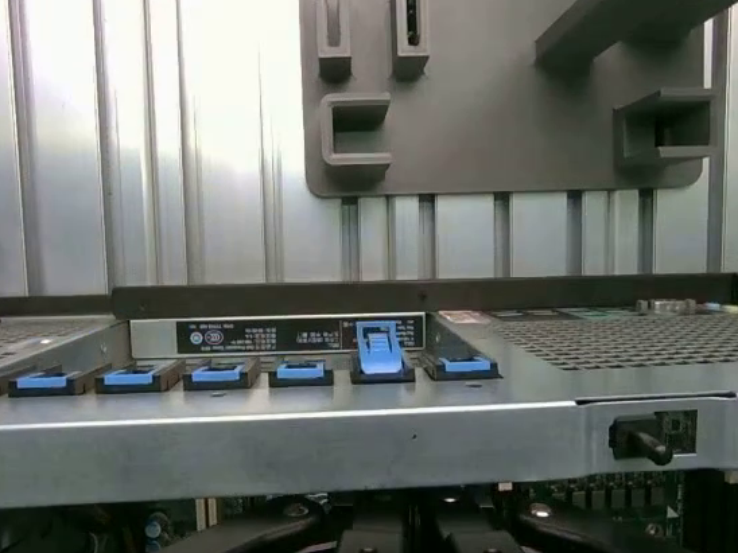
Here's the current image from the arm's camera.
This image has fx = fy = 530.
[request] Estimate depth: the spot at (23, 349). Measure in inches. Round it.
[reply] 7in from the camera.
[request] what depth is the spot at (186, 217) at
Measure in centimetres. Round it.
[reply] 27cm or so.
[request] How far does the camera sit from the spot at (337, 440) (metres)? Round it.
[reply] It's about 0.11m away.
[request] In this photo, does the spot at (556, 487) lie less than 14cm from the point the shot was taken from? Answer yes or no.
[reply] no
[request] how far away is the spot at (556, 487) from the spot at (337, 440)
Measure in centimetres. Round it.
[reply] They're about 20cm apart.
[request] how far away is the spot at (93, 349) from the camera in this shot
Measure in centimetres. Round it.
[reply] 22cm from the camera.
